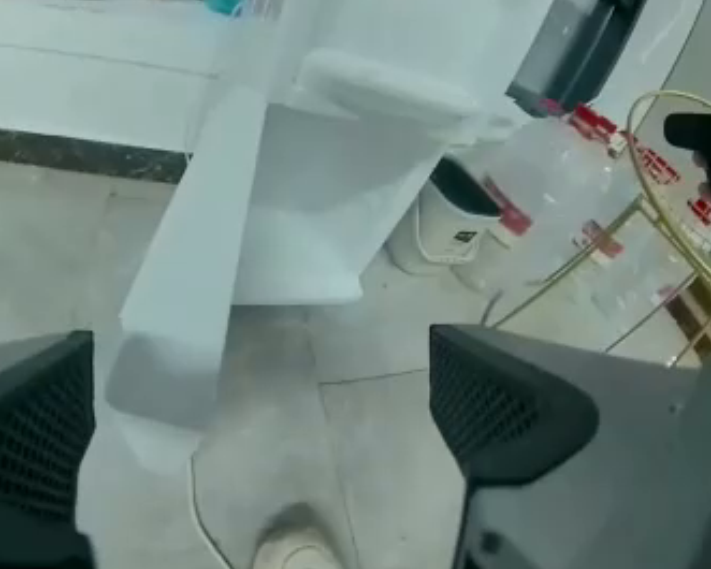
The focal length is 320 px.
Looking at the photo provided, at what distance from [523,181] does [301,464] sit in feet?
2.365

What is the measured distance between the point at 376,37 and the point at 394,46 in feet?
0.077

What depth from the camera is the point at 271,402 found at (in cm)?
51.4

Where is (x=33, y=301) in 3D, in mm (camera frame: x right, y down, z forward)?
(-499, 70, 375)

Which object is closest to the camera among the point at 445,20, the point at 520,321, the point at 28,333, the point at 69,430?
the point at 69,430

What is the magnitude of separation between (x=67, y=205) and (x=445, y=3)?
0.737 meters

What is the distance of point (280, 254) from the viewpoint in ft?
1.984

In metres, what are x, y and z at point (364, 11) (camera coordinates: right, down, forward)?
(0.023, -0.251, 0.240)

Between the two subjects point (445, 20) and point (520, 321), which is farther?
point (520, 321)

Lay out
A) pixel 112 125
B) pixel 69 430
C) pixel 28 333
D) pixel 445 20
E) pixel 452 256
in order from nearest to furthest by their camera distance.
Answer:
pixel 69 430
pixel 445 20
pixel 28 333
pixel 112 125
pixel 452 256

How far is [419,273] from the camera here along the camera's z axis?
84.5 centimetres

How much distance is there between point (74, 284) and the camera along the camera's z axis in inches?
16.78

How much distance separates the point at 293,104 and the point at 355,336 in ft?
1.577

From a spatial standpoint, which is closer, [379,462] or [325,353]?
[379,462]

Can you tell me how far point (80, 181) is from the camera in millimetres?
517

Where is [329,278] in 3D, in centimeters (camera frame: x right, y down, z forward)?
(-4.8, -1.1, 64.1)

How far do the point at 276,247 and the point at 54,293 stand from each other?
406 mm

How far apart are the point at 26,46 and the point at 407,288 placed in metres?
0.963

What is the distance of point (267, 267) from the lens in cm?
57.9

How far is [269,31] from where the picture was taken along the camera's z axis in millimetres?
225

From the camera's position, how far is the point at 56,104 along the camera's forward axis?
38.5 cm

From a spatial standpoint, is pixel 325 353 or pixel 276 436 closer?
pixel 276 436

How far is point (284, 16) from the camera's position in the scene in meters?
0.199
